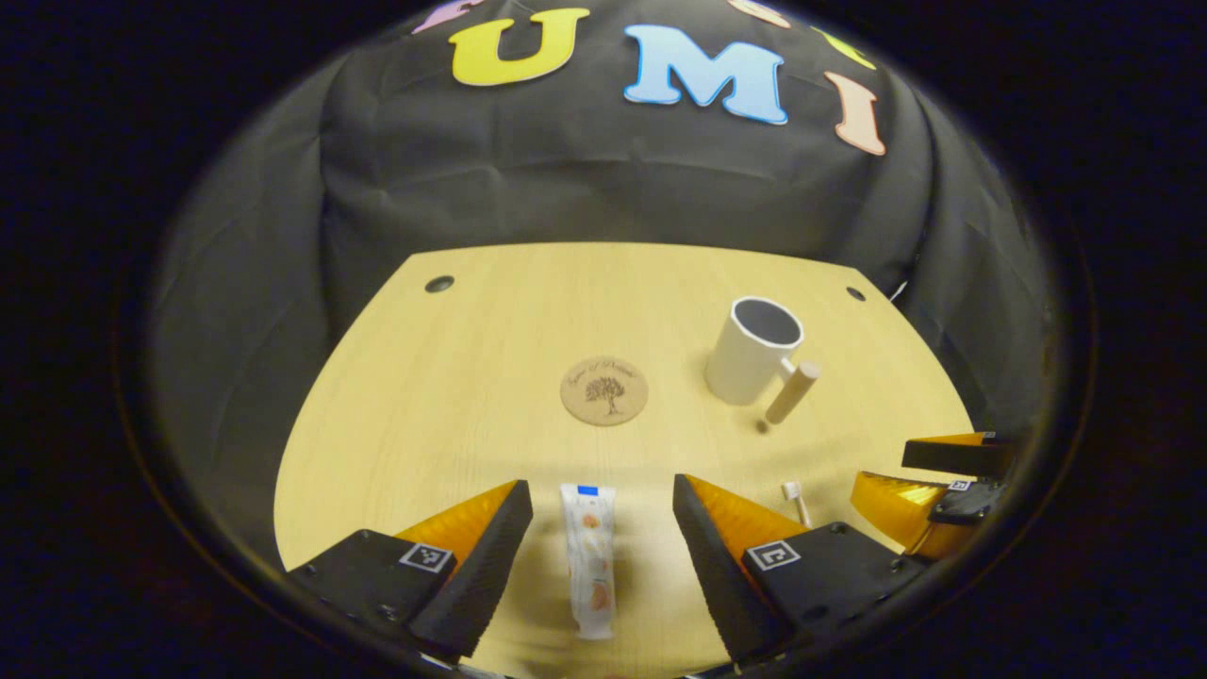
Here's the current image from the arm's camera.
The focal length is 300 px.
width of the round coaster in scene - 97 millimetres
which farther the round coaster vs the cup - The round coaster
